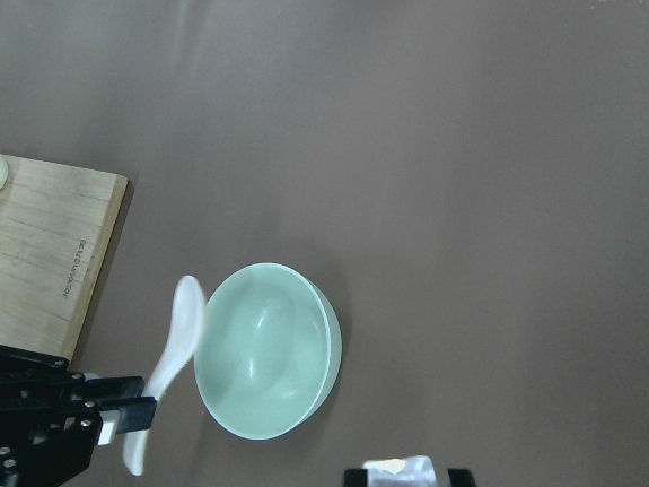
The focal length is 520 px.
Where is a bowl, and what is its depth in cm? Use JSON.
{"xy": [269, 348], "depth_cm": 46.4}
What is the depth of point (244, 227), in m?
0.52
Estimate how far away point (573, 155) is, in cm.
38.7
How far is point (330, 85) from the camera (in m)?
0.51
